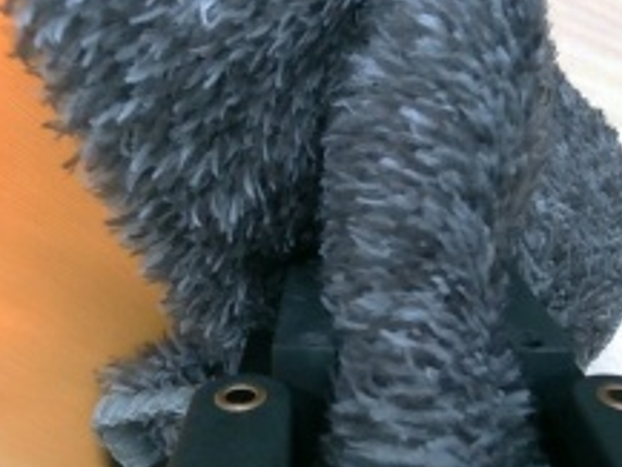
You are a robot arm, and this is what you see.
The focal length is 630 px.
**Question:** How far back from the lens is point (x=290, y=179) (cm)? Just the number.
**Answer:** 8.7

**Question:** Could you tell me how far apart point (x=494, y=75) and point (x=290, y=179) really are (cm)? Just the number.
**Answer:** 3.0

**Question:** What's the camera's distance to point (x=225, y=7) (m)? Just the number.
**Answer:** 0.076

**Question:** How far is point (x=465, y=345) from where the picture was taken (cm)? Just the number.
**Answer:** 7.2

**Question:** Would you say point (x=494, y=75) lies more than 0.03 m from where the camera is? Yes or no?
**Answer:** yes

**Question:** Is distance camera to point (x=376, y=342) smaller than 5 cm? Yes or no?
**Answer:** no

